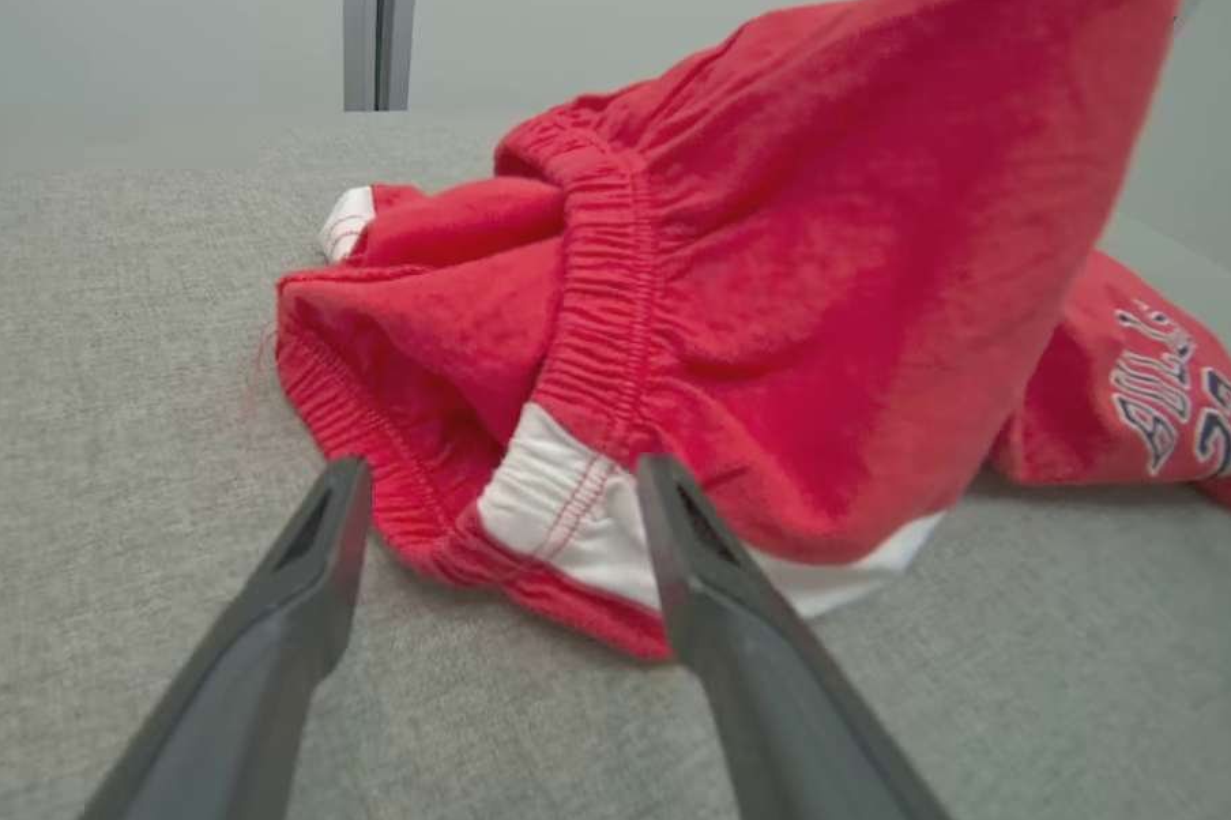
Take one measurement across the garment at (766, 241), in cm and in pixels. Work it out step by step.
True span: about 11.9 cm
Endpoints: (700, 53), (886, 580)
Span in pixels = sqrt((886 - 700)^2 + (580 - 53)^2) = 559 px
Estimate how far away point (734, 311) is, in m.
0.125
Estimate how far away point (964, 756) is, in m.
0.132
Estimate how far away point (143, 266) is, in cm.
19.4
